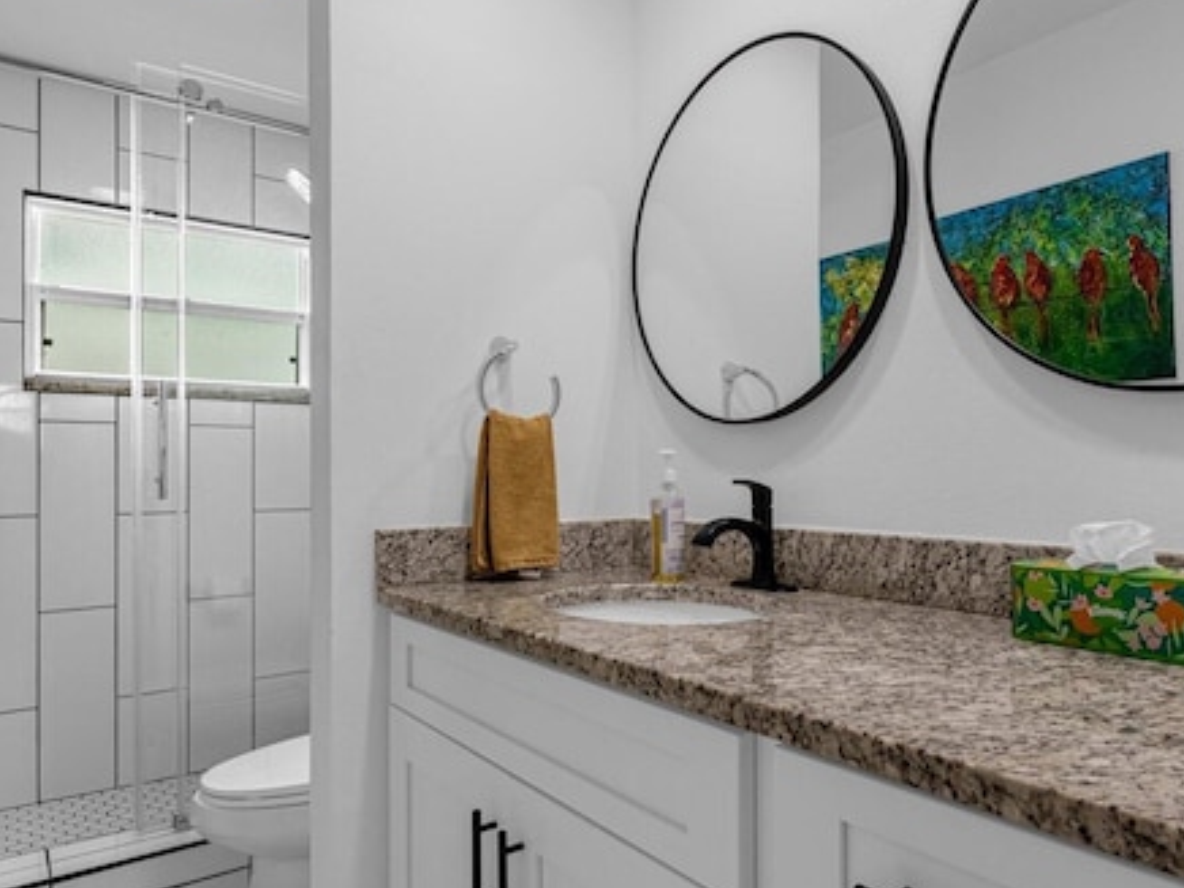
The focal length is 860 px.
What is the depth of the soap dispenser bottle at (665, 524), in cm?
158.3
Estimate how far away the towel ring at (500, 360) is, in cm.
167.1
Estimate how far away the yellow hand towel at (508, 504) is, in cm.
159.8
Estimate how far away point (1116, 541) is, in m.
1.01
